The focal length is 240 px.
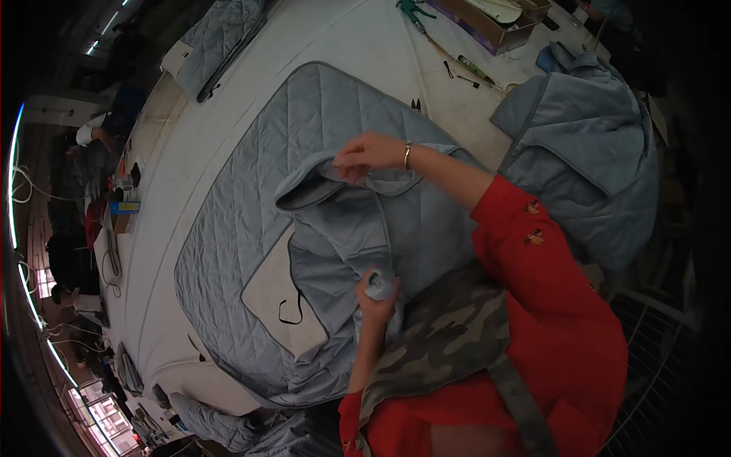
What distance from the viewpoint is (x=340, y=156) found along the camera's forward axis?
35.5cm

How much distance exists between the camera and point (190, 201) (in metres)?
0.720

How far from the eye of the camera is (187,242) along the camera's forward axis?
0.732 metres

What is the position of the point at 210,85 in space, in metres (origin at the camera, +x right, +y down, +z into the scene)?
(-0.594, -0.645, 0.677)

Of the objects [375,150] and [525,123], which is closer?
[375,150]

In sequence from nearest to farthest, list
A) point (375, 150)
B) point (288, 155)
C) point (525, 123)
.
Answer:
1. point (375, 150)
2. point (525, 123)
3. point (288, 155)

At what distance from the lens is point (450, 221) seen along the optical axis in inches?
19.23

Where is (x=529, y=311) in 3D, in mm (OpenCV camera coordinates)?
(170, 68, 172)

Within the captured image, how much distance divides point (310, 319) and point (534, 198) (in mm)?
498

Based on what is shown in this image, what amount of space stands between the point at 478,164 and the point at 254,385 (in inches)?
37.89

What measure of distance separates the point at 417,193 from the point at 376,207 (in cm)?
10.2

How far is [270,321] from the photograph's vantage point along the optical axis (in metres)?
0.641

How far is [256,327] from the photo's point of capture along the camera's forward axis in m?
0.664

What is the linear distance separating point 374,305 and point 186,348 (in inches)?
39.28

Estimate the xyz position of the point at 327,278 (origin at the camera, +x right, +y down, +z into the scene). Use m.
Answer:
(-0.057, 0.081, 0.504)

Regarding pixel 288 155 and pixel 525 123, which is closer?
pixel 525 123

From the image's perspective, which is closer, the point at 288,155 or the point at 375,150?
the point at 375,150

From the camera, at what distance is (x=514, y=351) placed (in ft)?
0.485

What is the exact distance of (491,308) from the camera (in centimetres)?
20.8

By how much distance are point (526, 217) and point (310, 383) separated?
649 mm

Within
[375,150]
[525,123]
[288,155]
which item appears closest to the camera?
[375,150]

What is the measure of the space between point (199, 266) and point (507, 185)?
909 millimetres

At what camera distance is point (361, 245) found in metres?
0.491
